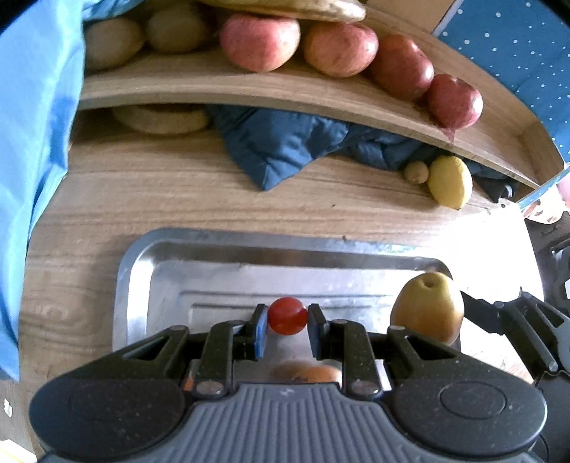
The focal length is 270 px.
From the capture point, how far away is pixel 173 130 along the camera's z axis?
0.204 m

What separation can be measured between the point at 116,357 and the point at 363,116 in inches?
8.93

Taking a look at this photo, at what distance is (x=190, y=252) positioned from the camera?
17.5 centimetres

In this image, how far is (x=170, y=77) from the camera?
16.0 centimetres

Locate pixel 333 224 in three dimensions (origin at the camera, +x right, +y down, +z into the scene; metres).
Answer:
(0.040, -0.014, 0.225)

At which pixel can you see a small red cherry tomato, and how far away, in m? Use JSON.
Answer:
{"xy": [287, 316], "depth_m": 0.141}

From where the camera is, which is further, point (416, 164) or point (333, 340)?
point (416, 164)

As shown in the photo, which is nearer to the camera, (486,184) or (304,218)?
(304,218)

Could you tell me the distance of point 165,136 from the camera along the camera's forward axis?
21.3cm

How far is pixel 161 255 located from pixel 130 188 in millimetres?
72

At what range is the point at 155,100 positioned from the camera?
161 mm

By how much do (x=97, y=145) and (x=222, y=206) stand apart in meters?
0.147

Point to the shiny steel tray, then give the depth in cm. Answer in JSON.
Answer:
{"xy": [214, 271], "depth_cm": 18.1}

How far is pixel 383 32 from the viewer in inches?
7.48

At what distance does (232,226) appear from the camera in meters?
0.201

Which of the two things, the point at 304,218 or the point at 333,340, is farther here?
the point at 304,218

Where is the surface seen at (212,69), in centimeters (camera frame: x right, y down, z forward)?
(-6.0, -13.8, 17.2)

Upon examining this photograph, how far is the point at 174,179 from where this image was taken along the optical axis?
7.95 inches

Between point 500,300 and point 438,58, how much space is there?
31.0 centimetres
